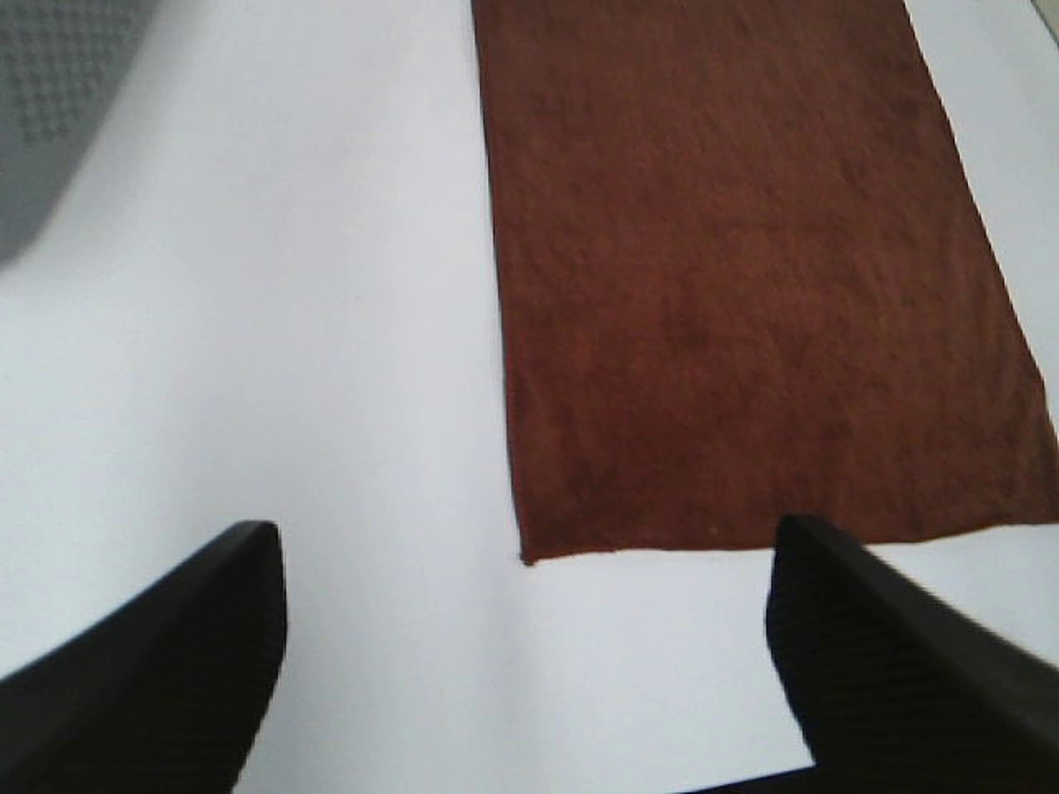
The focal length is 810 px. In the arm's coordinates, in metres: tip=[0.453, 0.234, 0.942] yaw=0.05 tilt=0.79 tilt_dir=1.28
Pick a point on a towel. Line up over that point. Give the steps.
Towel: at (745, 280)
Going straight down, the gripper lands at: (330, 635)
Offset right in the picture ≈ 0.206 m
Offset up in the picture ≈ 0.187 m
Picture right, in the arm's axes = (cos(yaw), sin(yaw)) = (cos(0.05), sin(0.05)) = (0.999, 0.050)
Picture up, in the arm's axes = (-sin(yaw), cos(yaw)) = (-0.050, 0.999)
Move = offset right × picture right + offset up × picture up = 0.206 × (0.999, 0.050) + 0.187 × (-0.050, 0.999) = (0.196, 0.197) m
Target = tip + move = (0.453, 0.234) + (0.196, 0.197) = (0.649, 0.431) m
Distance to move = √(0.196² + 0.197²) = 0.278 m
Already lined up (within 0.02 m)? 0.278 ≥ 0.02, so no
